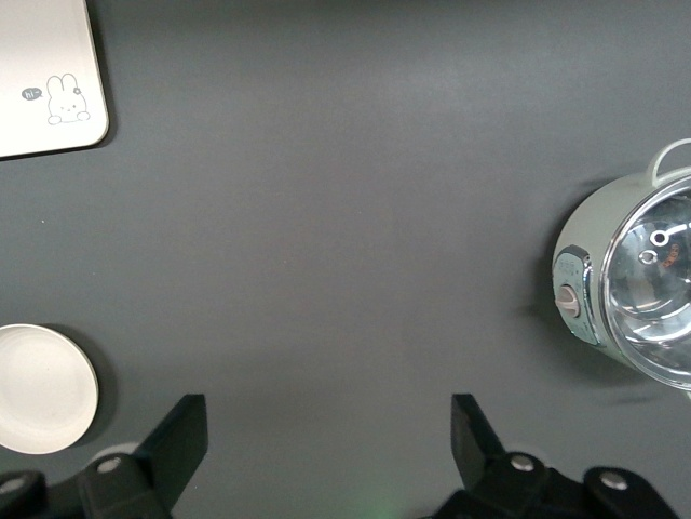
camera distance the spot at pixel column 96, row 354 minus the spot at pixel column 178, row 412: 19 inches
front-most of the spot at pixel column 570, row 64, the spot at pixel column 244, row 495: the spot at pixel column 570, row 64
line length the spot at pixel column 614, row 69 to the spot at pixel column 178, row 412: 25 inches
depth to the spot at pixel column 12, row 176: 23 inches
estimated depth of the spot at pixel column 614, row 69: 21 inches
estimated depth of the spot at pixel column 446, row 56: 21 inches
